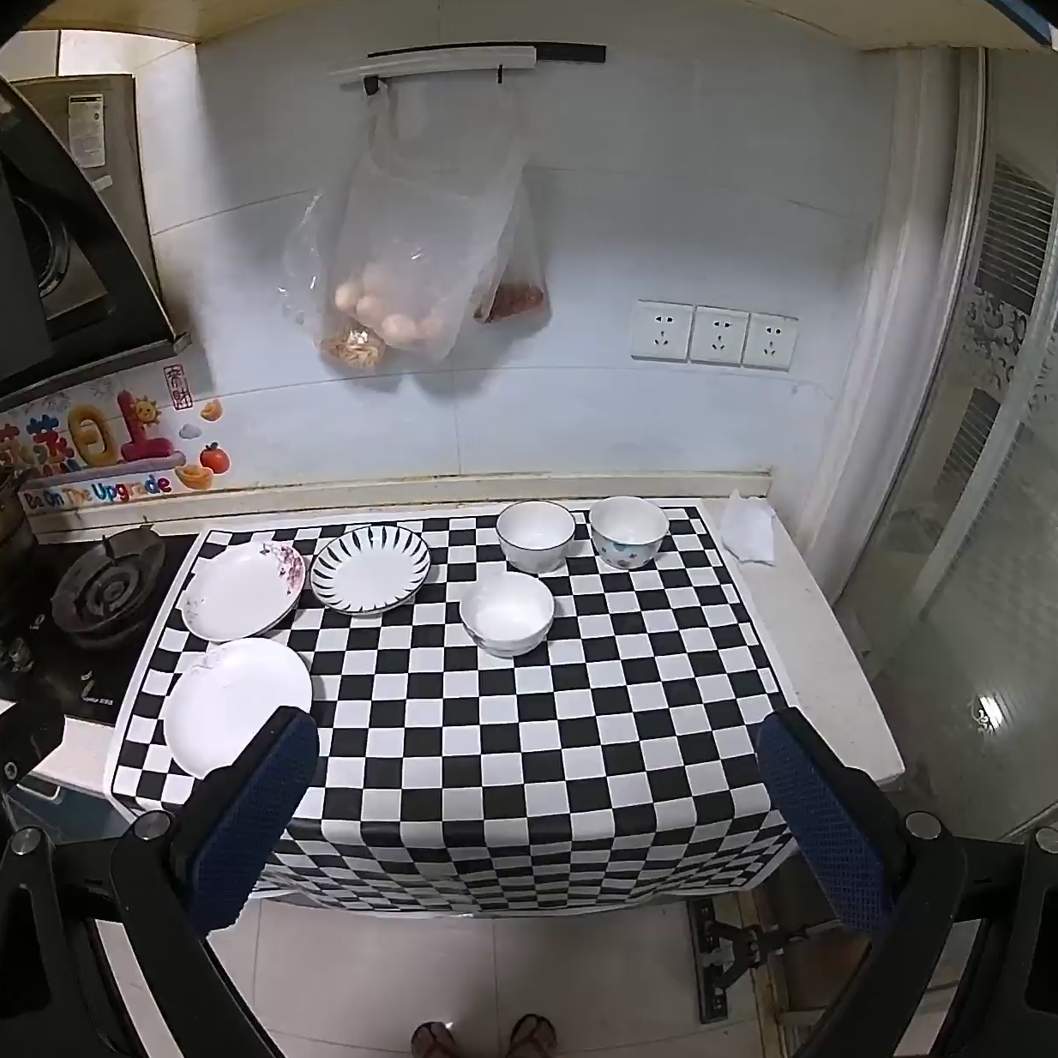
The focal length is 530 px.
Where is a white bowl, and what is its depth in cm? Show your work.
Location: (507, 614)
Edge pixels: (473, 639), (545, 584)
Size in the image = √((545 - 473)² + (639 - 584)²) = 91 px
Actual size ≈ 10.8 cm
Distance from the camera = focal length × actual size / size in the image = 530 × 10.8 / 91 = 62.9 cm
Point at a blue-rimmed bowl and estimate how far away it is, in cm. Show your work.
Location: (535, 537)
Edge pixels: (497, 529), (569, 544)
Size in the image = √((569 - 497)² + (544 - 529)²) = 74 px
Actual size ≈ 10.1 cm
Distance from the camera = focal length × actual size / size in the image = 530 × 10.1 / 74 = 72.3 cm
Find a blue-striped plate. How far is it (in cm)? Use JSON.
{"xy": [370, 571], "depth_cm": 73.2}
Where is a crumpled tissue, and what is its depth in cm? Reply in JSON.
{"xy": [749, 531], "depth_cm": 77.0}
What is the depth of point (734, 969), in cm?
80.3
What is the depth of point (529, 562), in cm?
70.3
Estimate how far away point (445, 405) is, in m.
0.75
